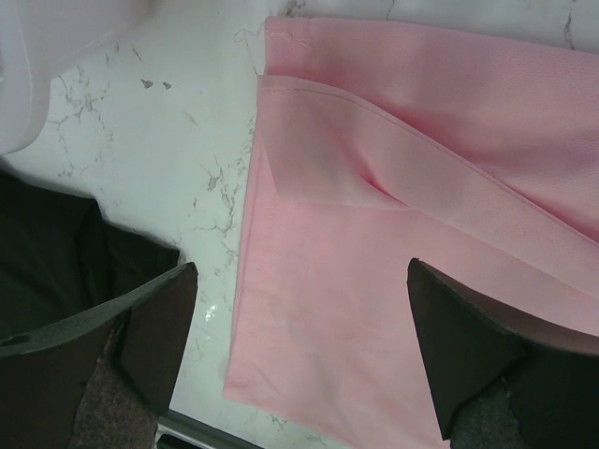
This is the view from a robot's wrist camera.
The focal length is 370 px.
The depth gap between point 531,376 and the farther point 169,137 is 155 mm.
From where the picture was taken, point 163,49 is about 198 mm away.
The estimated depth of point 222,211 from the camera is 237 mm.
